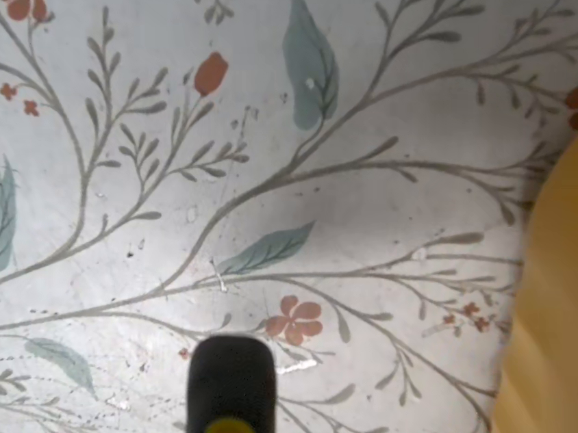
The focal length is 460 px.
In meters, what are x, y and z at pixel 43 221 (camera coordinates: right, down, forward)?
(-0.070, 0.001, 0.123)

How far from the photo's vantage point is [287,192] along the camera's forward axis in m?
0.124

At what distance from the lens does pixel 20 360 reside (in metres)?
0.136

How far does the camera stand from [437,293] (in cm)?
13.4

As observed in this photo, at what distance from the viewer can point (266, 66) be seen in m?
0.114

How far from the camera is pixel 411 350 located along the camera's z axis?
0.140m

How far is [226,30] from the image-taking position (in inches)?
4.37

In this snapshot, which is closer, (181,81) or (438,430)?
(181,81)

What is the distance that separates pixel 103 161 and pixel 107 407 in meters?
0.076

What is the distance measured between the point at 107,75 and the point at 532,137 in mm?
107

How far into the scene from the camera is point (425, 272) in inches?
5.21

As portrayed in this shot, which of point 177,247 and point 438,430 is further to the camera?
point 438,430

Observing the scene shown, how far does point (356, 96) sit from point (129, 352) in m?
0.096

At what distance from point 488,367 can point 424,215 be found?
0.050 m

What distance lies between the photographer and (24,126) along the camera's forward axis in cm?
11.5

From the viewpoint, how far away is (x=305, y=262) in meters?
0.130

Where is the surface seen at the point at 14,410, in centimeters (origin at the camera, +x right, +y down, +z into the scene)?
(-9.2, 6.0, 14.2)

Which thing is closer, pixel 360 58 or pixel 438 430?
pixel 360 58

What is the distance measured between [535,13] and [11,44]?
0.410 feet

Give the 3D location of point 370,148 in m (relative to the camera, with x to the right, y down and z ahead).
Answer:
(0.020, -0.016, 0.121)

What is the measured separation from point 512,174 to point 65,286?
0.126 metres
